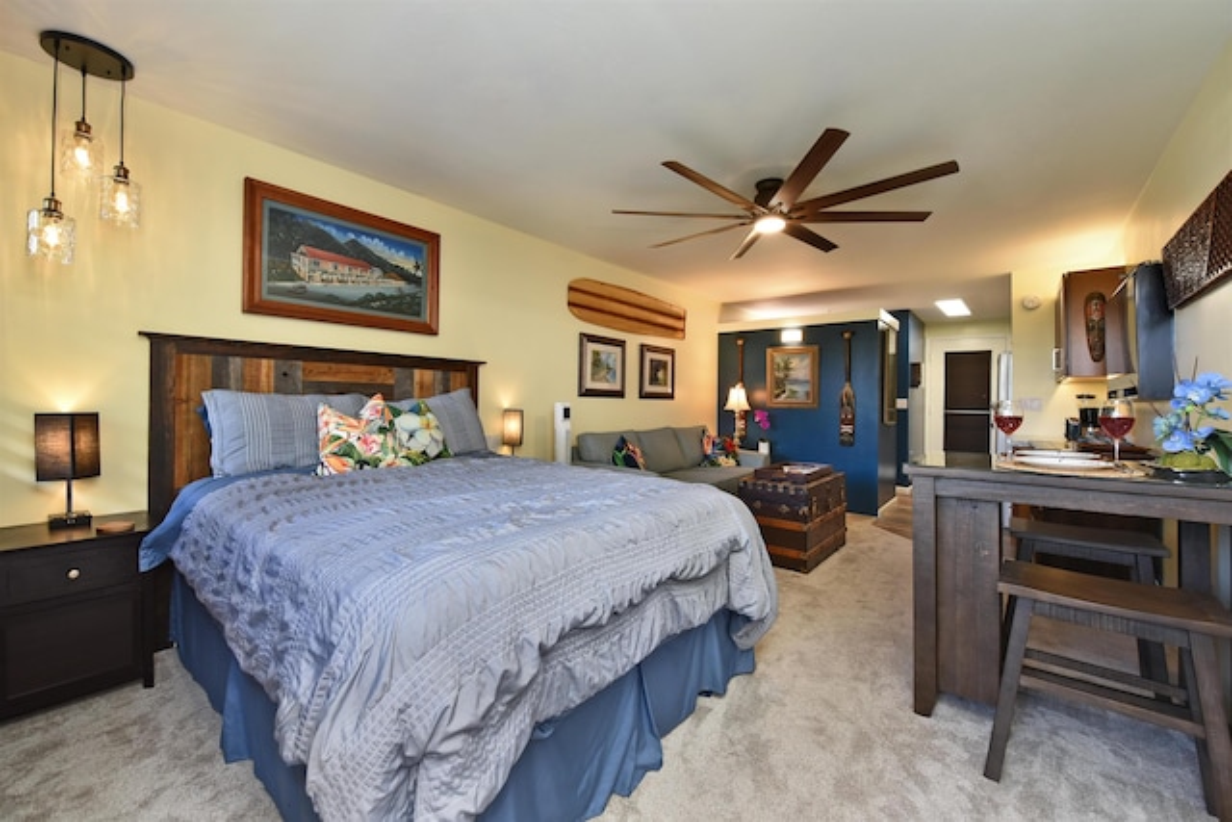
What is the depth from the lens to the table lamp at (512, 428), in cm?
396.2
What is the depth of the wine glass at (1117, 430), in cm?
183.4
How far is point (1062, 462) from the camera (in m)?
1.981
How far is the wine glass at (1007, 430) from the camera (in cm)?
208.9
